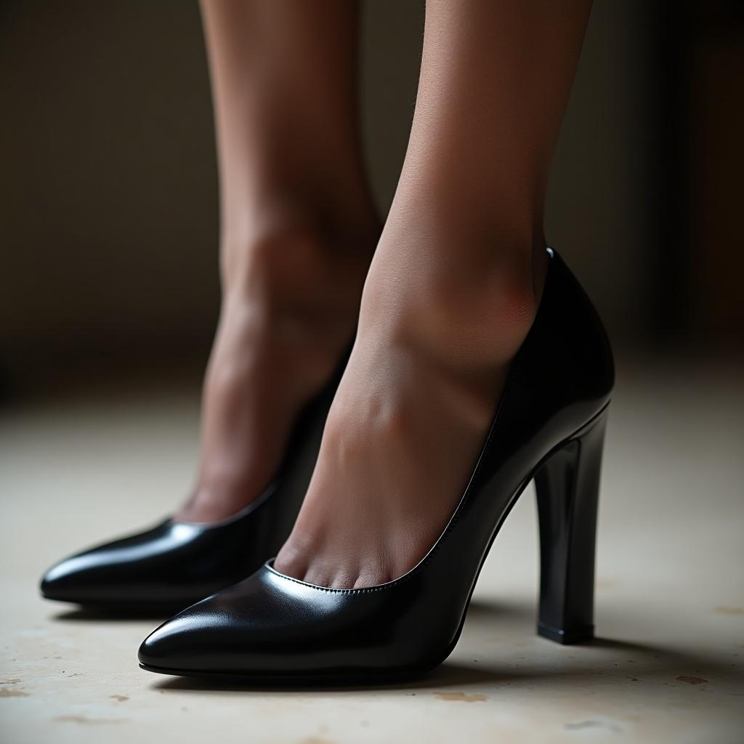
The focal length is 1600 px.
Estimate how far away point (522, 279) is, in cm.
66.3
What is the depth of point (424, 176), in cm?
65.1
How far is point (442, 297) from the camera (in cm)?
64.9
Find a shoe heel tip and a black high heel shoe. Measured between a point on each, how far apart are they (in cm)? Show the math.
Shoe heel tip: at (566, 633), depth ≈ 69.9 cm
Black high heel shoe: at (452, 567), depth ≈ 65.1 cm
Offset in the image plane ≈ 6.3 cm
Depth offset = 69.9 - 65.1 = 4.8 cm
Straight-line distance = sqrt(offset in the image plane^2 + depth offset^2) = sqrt(6.3^2 + 4.8^2) = 7.9 cm
